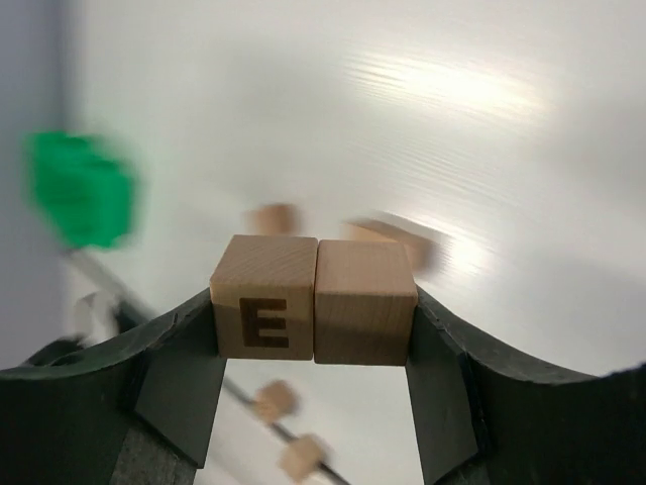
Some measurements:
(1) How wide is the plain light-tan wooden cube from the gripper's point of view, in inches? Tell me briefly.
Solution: roughly 1.2 inches
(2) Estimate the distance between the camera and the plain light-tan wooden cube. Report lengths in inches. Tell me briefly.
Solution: Somewhere near 4.6 inches.
